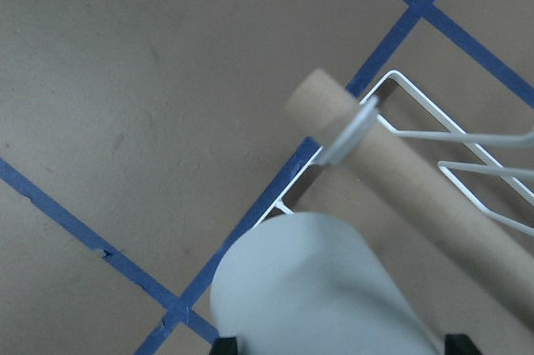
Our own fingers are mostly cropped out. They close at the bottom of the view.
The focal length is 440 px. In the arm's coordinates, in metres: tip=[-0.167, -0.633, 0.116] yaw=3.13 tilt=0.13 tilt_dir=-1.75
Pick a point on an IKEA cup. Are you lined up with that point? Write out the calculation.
IKEA cup: at (324, 319)
Going straight down, the gripper lands at: (339, 354)
Offset right in the image ≈ -0.006 m
Offset up in the image ≈ 0.019 m
Image right, in the arm's axes = (cos(yaw), sin(yaw)) = (cos(3.13), sin(3.13)) = (-1.000, 0.012)
Image up, in the arm's axes = (-sin(yaw), cos(yaw)) = (-0.012, -1.000)
Move = offset right × image right + offset up × image up = -0.006 × (-1.000, 0.012) + 0.019 × (-0.012, -1.000) = (0.006, -0.019) m
New position = tip + move = (-0.167, -0.633) + (0.006, -0.019) = (-0.161, -0.652) m
Distance to move = √(0.006² + (-0.019)²) = 0.01992 m
Lined up (within 0.02 m)? 0.01992 < 0.02, so yes
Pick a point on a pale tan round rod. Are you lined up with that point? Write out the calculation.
Pale tan round rod: at (449, 213)
Going straight down, the gripper lands at: (339, 354)
Offset right in the image ≈ 0.020 m
Offset up in the image ≈ 0.052 m
Image right, in the arm's axes = (cos(yaw), sin(yaw)) = (cos(3.13), sin(3.13)) = (-1.000, 0.012)
Image up, in the arm's axes = (-sin(yaw), cos(yaw)) = (-0.012, -1.000)
Move = offset right × image right + offset up × image up = 0.020 × (-1.000, 0.012) + 0.052 × (-0.012, -1.000) = (-0.021, -0.052) m
New position = tip + move = (-0.167, -0.633) + (-0.021, -0.052) = (-0.188, -0.685) m
Distance to move = √((-0.021)² + (-0.052)²) = 0.056 m
Lined up (within 0.02 m)? 0.056 ≥ 0.02, so no
